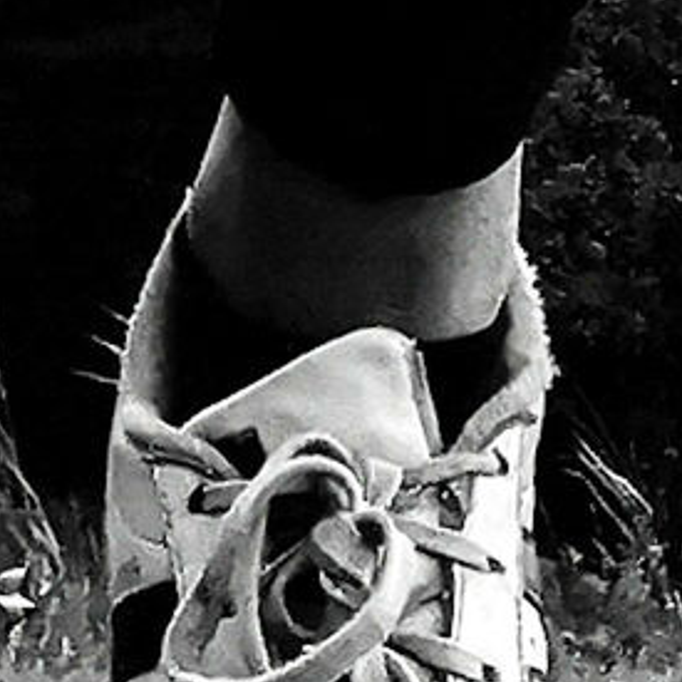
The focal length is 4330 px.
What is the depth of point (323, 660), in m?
0.797
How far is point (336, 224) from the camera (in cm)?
85.9
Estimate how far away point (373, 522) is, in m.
0.822
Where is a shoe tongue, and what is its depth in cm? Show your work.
Location: (338, 400)
Opposite edges: (187, 425), (430, 395)
Apparent size = sqrt((430 - 187)^2 + (425 - 395)^2) = 245 px
Physical size ≈ 4.7 cm
Depth = focal length * physical size / apparent size = 4330 * 4.7 / 245 = 83.1 cm
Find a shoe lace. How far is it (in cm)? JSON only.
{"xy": [348, 653], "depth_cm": 79.9}
